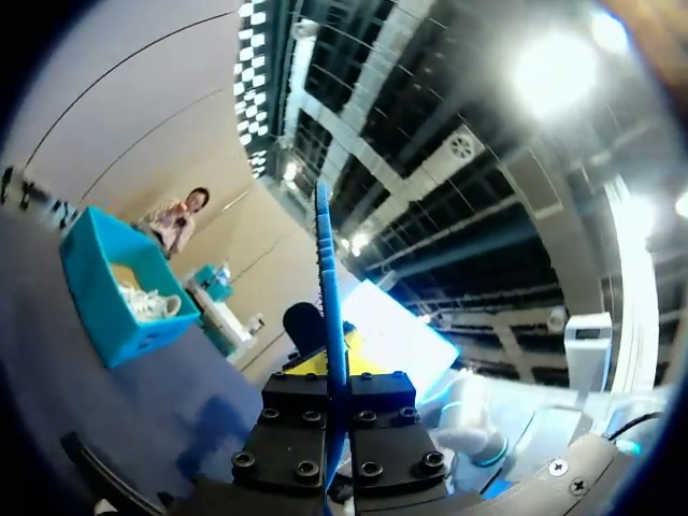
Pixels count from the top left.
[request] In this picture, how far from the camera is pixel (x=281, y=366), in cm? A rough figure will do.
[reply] 202 cm, roughly.
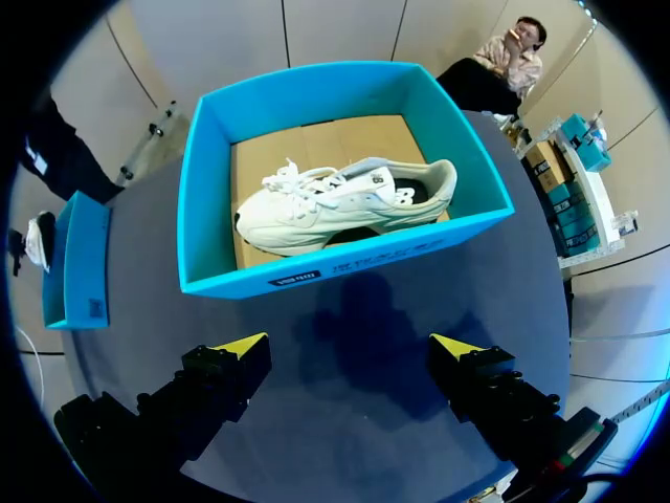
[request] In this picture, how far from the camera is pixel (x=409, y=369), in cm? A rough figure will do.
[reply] 30 cm, roughly.
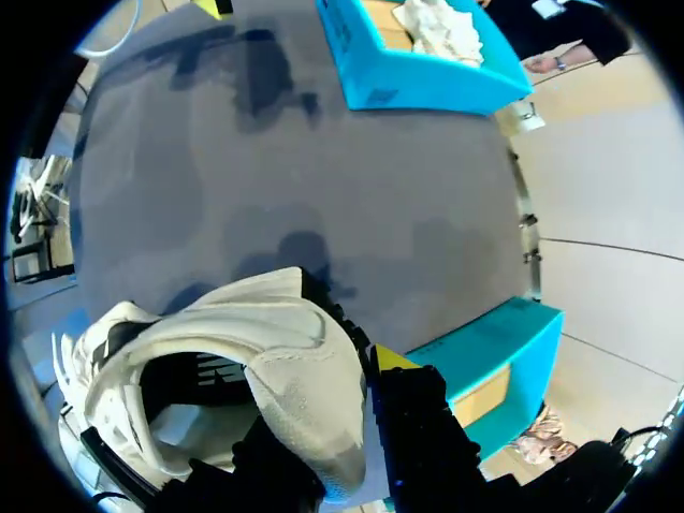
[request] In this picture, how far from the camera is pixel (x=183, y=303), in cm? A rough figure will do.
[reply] 28 cm, roughly.
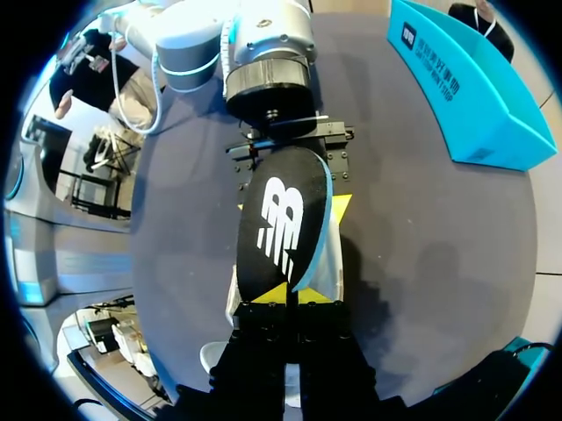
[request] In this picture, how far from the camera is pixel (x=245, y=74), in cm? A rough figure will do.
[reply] 9 cm, roughly.
